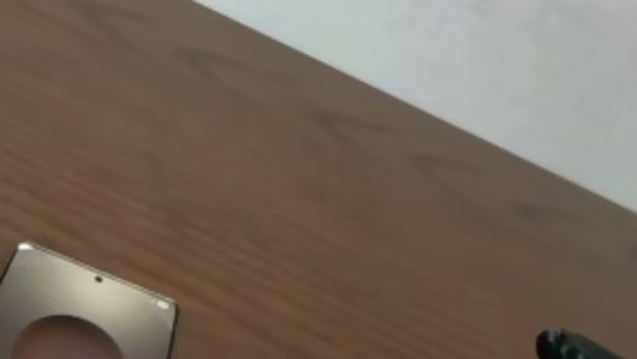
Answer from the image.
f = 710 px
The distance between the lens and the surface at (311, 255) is forty-two centimetres.
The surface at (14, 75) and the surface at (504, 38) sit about forty-three centimetres from each other.
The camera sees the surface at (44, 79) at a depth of forty centimetres.
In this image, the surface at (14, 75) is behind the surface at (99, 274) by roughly seven centimetres.
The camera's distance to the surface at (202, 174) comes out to forty-two centimetres.
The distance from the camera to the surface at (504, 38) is sixty-five centimetres.
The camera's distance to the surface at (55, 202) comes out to thirty-three centimetres.
